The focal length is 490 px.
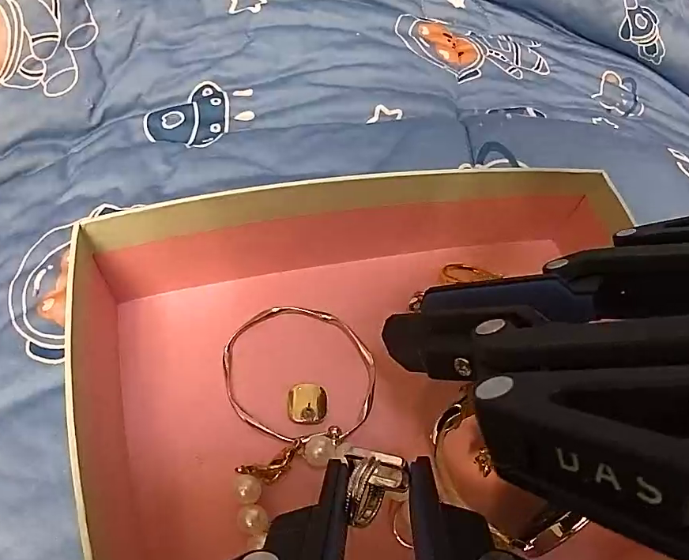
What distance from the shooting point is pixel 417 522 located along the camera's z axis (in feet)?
0.291

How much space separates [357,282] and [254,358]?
0.050 m

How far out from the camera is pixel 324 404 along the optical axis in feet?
0.522

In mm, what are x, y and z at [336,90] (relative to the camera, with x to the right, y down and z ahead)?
(-6, -109, 264)

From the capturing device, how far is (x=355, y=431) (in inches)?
6.15

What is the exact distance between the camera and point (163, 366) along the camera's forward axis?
161mm

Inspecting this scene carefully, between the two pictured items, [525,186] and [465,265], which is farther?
[465,265]

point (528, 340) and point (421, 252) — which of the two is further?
point (421, 252)

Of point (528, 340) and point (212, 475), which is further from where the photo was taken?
point (212, 475)

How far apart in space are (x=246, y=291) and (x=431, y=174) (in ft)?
0.261

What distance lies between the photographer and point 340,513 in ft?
0.308

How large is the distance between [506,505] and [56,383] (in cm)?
16.6

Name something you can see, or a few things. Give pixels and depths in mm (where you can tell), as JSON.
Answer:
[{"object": "box", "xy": [84, 369], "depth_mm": 119}, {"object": "silver ring", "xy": [369, 493]}, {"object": "blue blanket", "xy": [226, 77], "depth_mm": 255}]

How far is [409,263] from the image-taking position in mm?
196

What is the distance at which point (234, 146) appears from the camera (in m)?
0.230

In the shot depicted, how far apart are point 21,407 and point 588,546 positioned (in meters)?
0.213

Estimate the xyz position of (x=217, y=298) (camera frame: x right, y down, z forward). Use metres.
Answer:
(-0.047, 0.006, 0.177)

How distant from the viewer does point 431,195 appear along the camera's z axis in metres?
0.169
